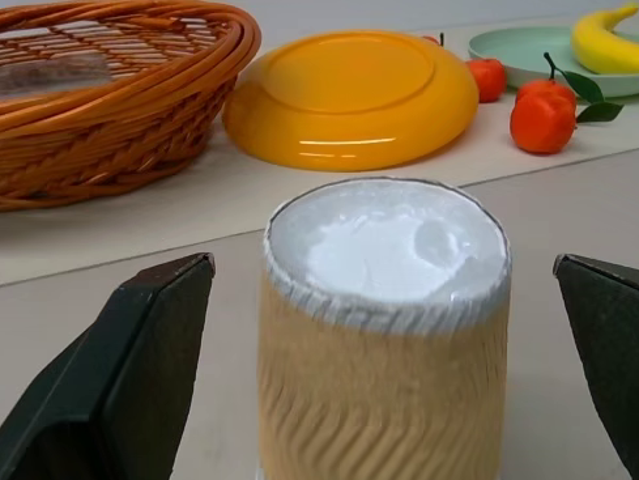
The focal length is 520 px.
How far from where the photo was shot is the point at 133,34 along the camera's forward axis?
0.43m

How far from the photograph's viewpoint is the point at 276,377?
0.11 meters

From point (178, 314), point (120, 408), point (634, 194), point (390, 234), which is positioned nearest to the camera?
point (120, 408)

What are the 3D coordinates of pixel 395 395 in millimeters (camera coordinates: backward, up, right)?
(-95, -29, 14)

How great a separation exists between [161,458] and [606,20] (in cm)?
58.3

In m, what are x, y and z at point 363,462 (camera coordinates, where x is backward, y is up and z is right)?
(-0.103, -0.045, 0.009)

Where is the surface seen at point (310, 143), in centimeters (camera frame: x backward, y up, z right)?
(-32.5, 6.1, -0.6)

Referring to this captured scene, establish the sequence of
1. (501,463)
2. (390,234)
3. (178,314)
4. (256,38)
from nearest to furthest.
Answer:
(178,314), (390,234), (501,463), (256,38)

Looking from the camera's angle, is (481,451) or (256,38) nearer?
(481,451)

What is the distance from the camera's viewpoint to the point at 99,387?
0.201 ft

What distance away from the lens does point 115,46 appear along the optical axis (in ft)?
1.43

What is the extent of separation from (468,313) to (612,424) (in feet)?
0.09

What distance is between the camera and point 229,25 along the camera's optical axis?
37.1 centimetres

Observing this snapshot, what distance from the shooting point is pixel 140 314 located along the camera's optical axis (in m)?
0.07

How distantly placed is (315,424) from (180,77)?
205 millimetres

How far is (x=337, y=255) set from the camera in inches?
4.06

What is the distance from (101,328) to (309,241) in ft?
0.16

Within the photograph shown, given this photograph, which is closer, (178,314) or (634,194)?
(178,314)

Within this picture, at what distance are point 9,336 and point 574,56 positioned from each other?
520 mm

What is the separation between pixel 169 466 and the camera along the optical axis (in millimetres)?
79

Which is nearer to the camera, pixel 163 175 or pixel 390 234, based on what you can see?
pixel 390 234

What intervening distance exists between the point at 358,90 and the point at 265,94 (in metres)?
0.06

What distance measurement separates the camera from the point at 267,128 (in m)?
0.34
